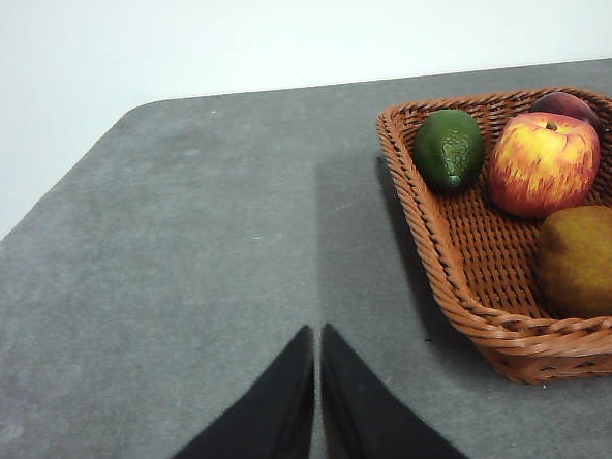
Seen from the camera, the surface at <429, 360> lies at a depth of 25.8 centimetres.
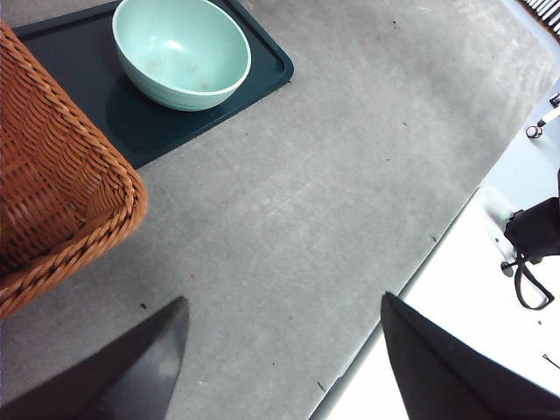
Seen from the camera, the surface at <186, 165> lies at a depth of 36.9 centimetres.
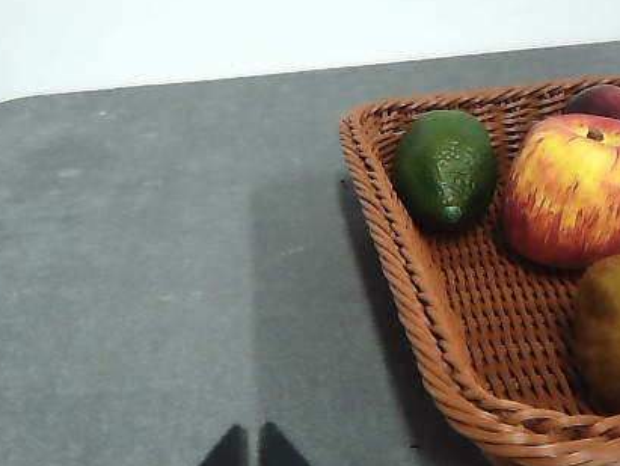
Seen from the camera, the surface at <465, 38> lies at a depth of 72.3 centimetres.
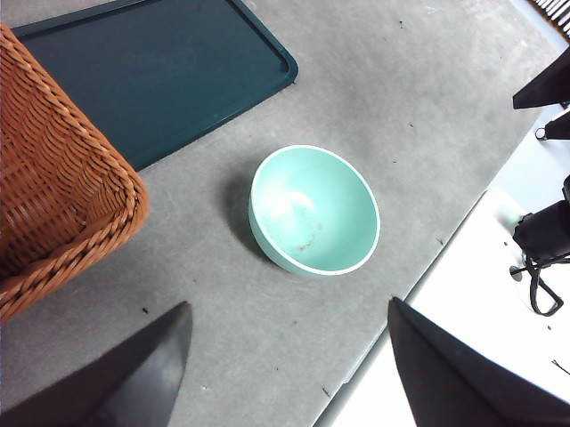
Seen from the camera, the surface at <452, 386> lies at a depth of 8.2 centimetres.
